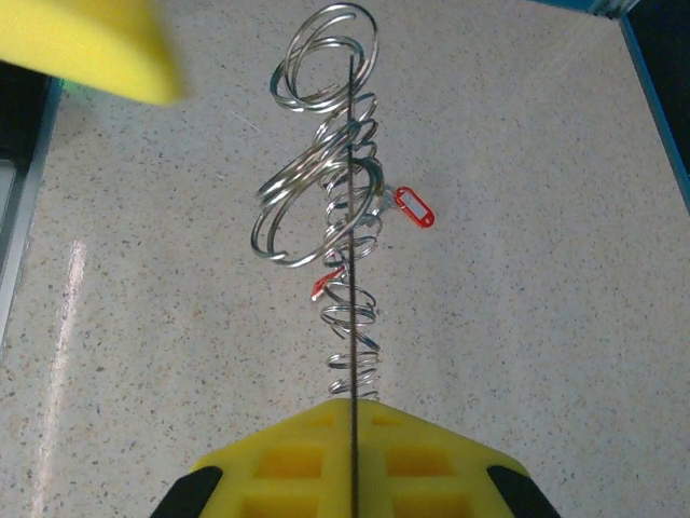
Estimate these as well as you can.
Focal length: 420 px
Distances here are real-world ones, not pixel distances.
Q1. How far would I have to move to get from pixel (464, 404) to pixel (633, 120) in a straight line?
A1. Roughly 467 mm

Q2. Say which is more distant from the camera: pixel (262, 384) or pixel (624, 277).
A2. Pixel (624, 277)

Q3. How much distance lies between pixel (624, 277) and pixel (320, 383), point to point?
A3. Roughly 357 mm

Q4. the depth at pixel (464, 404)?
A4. Roughly 363 mm

